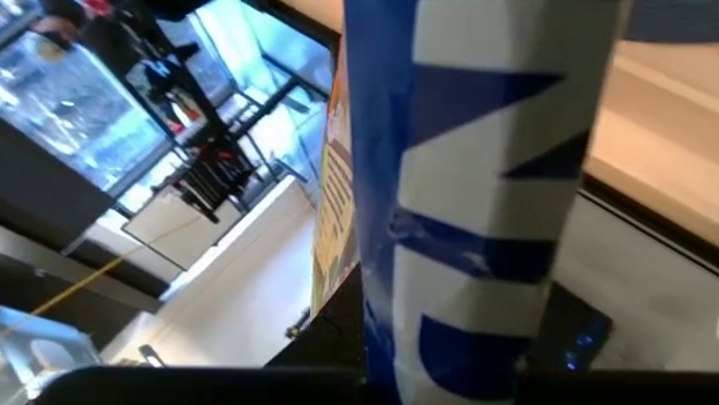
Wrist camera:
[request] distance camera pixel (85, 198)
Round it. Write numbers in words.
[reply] Three hundred seventy-four centimetres.
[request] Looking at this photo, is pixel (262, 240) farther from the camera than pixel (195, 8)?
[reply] Yes.
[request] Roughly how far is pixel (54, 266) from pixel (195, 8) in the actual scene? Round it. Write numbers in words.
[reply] Two hundred eighty-one centimetres.
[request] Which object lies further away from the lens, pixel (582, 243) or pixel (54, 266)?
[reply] Pixel (54, 266).
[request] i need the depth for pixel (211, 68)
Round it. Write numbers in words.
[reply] Three hundred eighty-one centimetres.
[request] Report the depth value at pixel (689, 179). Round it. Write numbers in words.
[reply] Forty-one centimetres.
